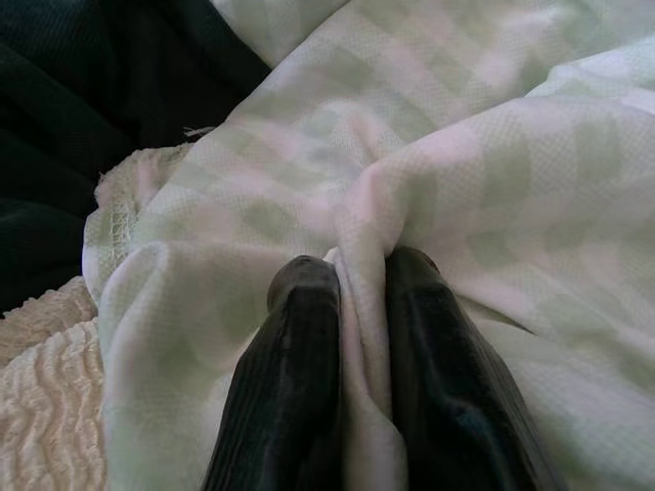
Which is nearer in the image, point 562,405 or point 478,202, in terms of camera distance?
point 562,405

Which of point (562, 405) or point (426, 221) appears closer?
point (562, 405)

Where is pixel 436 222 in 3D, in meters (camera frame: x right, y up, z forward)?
(0.024, 0.003, 0.093)

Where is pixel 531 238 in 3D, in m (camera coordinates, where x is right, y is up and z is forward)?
(0.050, 0.000, 0.101)

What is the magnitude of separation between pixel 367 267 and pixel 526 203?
43 mm

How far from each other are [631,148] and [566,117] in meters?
0.015

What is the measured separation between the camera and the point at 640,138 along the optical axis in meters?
0.085

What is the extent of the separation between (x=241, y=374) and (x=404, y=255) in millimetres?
39

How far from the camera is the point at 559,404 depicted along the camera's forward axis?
0.067 metres

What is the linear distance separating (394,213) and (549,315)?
0.045m

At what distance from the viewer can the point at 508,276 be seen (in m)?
0.101

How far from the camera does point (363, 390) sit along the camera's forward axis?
0.065 metres

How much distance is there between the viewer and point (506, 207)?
0.306 ft

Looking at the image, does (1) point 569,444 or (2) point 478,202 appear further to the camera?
(2) point 478,202

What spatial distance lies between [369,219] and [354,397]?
34mm

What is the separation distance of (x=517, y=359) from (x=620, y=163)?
0.050m

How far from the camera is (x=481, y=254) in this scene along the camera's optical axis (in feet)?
0.332

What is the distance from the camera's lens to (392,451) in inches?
2.40

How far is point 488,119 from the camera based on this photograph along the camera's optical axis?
92 mm

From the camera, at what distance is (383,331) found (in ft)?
0.243

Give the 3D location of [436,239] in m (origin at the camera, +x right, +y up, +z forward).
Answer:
(0.025, 0.000, 0.096)
